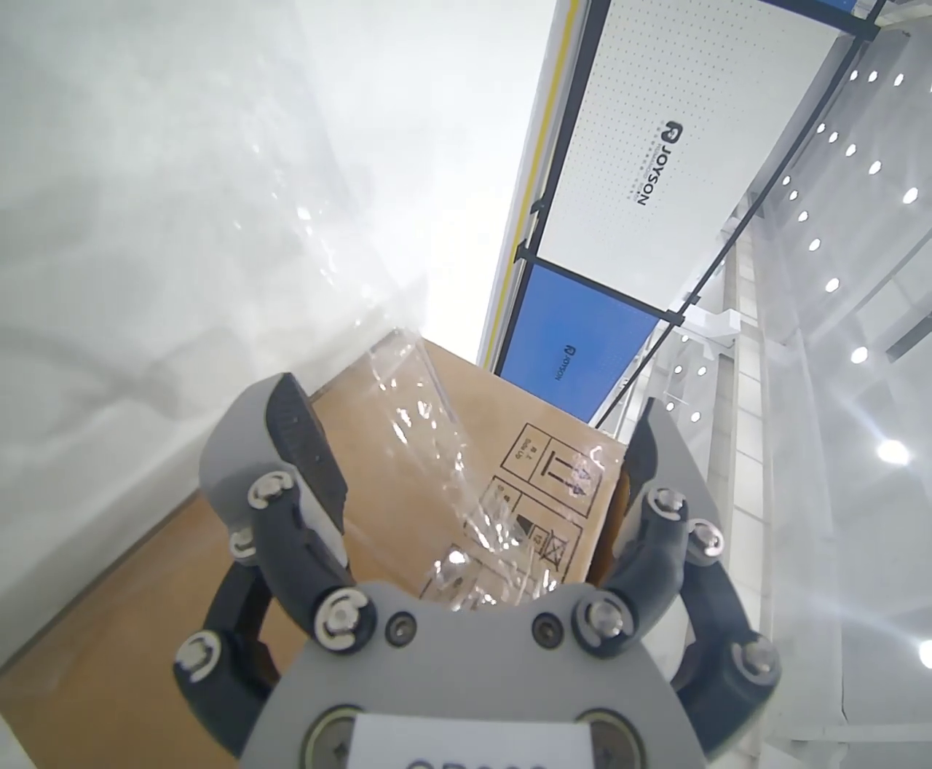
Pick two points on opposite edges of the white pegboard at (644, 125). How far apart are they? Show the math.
True size ≈ 92.5 cm
Edges: (583, 100), (756, 172)
Size in pixels = √((756 − 583)² + (172 − 100)²) = 187 px
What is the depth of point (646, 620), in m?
0.061
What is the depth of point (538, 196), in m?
2.182
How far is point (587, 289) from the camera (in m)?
2.383
